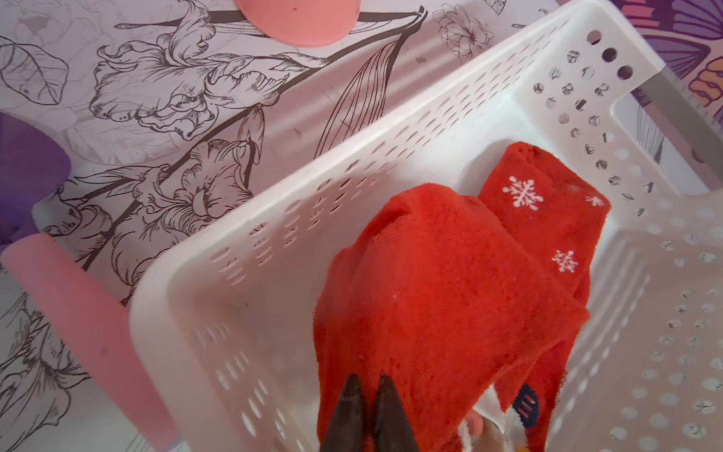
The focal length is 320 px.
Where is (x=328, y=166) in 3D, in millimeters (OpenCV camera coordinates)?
(-12, -20, 114)

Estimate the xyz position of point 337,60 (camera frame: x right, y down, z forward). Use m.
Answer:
(-0.017, -0.114, 0.229)

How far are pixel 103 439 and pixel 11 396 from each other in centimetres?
4.1

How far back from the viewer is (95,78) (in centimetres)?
18.3

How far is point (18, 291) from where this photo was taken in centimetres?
15.0

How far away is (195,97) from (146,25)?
0.056 metres

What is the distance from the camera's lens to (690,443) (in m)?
0.155

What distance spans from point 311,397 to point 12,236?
14.1 centimetres

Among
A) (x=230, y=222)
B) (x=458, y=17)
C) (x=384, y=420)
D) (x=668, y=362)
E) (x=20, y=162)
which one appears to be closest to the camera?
(x=384, y=420)

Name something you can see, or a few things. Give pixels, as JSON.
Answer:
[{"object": "red sock", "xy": [433, 289]}]

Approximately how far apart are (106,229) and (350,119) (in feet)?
0.493

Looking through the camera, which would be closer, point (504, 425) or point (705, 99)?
point (504, 425)

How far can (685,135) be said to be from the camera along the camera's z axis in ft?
0.633

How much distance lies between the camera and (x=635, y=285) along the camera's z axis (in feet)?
0.785

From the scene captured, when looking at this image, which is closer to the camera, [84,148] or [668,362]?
[84,148]

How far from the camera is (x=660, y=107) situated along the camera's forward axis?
19.5 centimetres

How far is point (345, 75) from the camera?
0.227 metres

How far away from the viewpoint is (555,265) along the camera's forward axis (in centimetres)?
19.1
